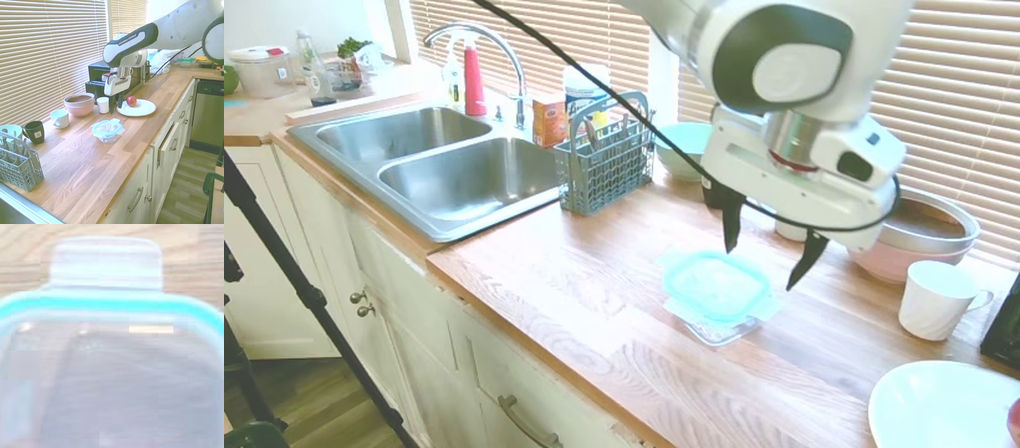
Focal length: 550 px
Depth to the surface at (5, 292), please. [mm] Number only.
310
What depth would a depth sensor at the camera report for the surface at (54, 224) (mm)? Number only.
310
distance camera the surface at (69, 246)
[mm] Number only.
308
In three-dimensional space, how far apart are the surface at (179, 241) and the surface at (12, 252) (mm)? Number only.
94
Estimate the distance from the camera to the surface at (26, 264). [mm] Number only.
310
Compute the norm of the vector from the surface at (176, 237) to the surface at (26, 264). [mm] Number only.
86
What is the true 3D distance from the surface at (5, 292) to the surface at (69, 246) (mm)? Number only.
44
